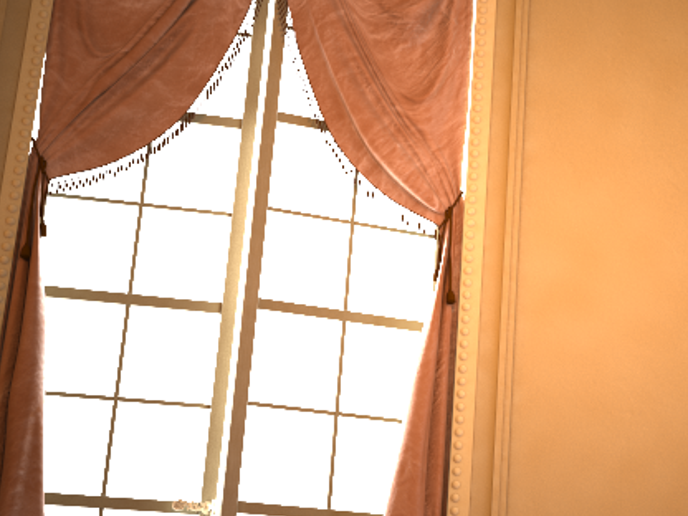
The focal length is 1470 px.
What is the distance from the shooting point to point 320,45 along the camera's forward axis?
474 centimetres

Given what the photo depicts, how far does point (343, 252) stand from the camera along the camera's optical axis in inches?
186

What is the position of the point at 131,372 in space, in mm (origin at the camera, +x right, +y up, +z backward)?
(-636, -348, -4599)

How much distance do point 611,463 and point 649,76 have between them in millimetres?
1256

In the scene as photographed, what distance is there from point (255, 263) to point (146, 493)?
2.49ft

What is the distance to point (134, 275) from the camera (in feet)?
15.4

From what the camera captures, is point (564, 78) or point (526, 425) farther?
point (564, 78)

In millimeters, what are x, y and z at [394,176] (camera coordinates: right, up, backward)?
(159, 256, -4607)

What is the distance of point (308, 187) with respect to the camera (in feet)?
15.6

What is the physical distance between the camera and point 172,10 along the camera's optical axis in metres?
4.64

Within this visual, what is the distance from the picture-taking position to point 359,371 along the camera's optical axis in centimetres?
463

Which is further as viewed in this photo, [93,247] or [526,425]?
[93,247]

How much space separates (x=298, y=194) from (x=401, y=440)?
896 mm

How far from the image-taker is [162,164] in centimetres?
480

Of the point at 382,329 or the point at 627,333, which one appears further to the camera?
the point at 382,329

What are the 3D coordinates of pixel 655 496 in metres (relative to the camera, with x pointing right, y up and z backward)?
(0.91, -0.70, -4.23)

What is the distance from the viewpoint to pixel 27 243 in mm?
4374

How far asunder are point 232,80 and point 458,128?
0.78 m

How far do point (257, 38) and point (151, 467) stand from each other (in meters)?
1.44

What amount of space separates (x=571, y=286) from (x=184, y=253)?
1221mm

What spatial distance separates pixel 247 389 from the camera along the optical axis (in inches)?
177
